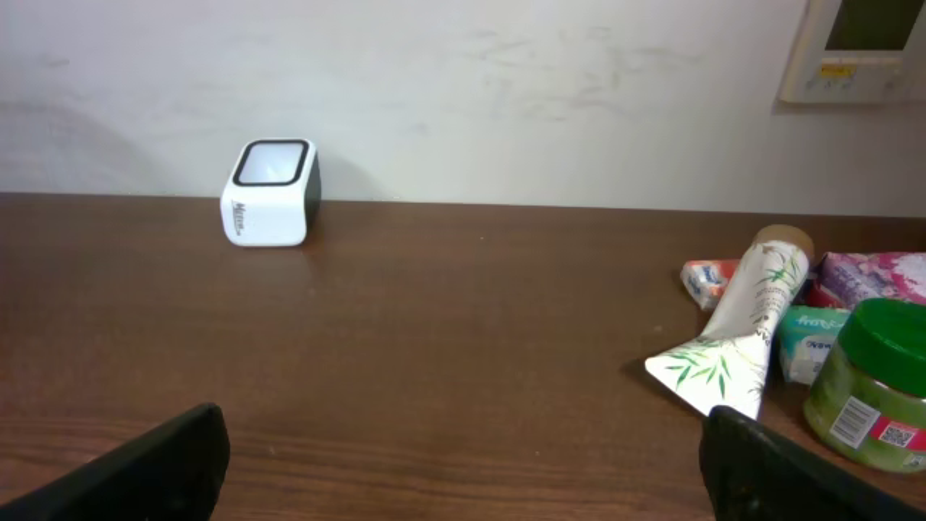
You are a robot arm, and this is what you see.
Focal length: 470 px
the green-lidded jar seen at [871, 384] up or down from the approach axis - down
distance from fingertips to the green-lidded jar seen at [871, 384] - 28.7 cm
